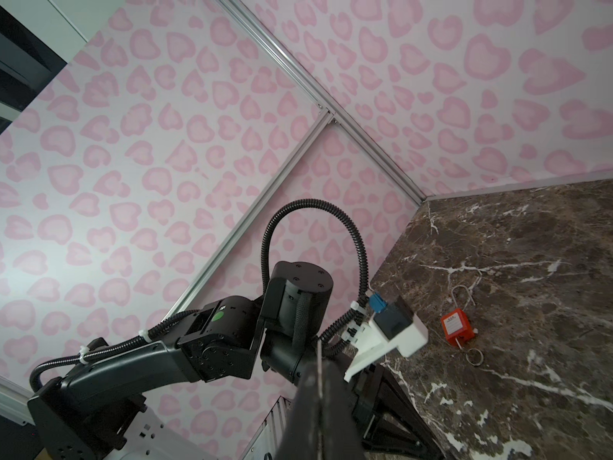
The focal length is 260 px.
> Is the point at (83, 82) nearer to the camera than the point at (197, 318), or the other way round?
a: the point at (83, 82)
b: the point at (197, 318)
b
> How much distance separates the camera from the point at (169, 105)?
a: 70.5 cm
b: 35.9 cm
a
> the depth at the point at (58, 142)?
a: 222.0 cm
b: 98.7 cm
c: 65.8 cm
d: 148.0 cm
c
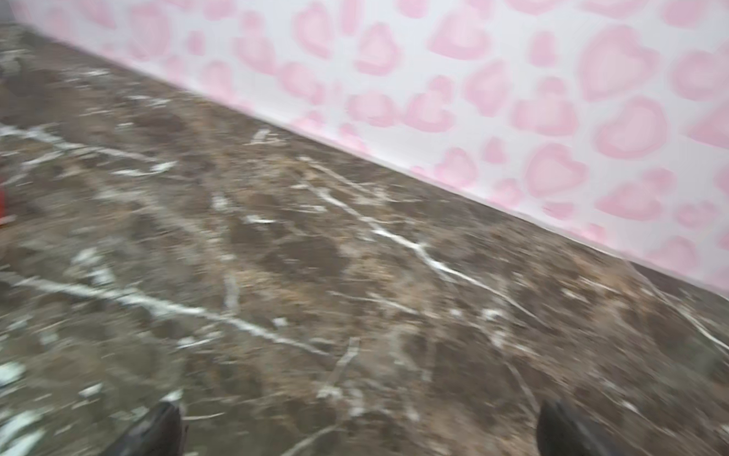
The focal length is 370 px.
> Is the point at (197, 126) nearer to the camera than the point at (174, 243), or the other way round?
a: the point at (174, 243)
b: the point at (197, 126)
a
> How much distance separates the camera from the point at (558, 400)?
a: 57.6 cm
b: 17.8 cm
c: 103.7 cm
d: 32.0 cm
d
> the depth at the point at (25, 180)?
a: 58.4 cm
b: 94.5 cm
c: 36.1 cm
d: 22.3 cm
c
